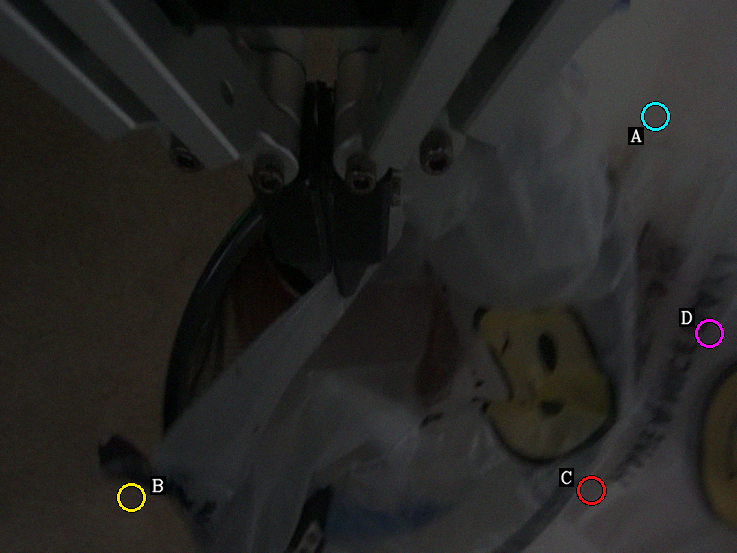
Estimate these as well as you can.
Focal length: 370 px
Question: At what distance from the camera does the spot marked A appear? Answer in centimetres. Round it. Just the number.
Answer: 40

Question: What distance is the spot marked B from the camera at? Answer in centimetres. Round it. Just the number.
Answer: 49

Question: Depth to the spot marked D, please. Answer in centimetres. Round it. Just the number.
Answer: 32

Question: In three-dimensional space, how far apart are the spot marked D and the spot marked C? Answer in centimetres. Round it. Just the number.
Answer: 15

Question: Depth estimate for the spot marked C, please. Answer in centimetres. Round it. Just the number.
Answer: 35

